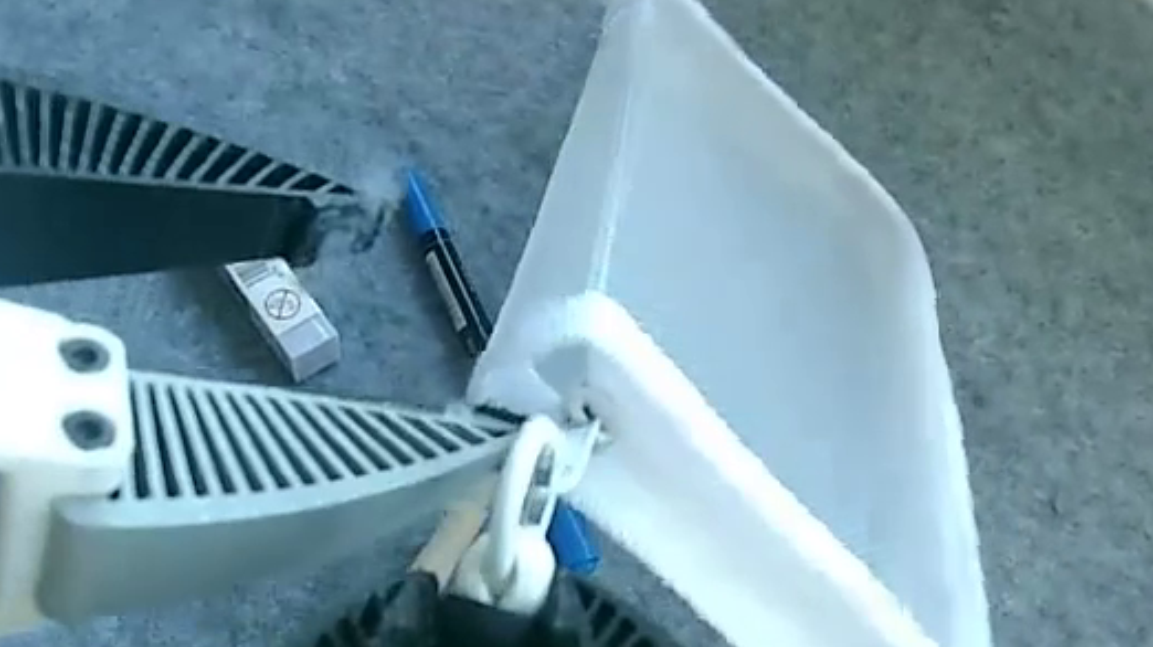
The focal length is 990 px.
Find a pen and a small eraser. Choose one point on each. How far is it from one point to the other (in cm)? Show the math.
Pen: at (570, 537), depth: about 28.2 cm
Small eraser: at (286, 314), depth: about 29.0 cm
Difference in the image plane: about 10.5 cm
Depth difference = 29.0 - 28.2 = 0.8 cm
Total distance = sqrt(difference in the image plane^2 + depth difference^2) = sqrt(10.5^2 + 0.8^2) = 10.5 cm
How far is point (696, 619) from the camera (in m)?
0.279
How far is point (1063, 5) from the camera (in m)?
0.412
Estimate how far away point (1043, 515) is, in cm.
30.8
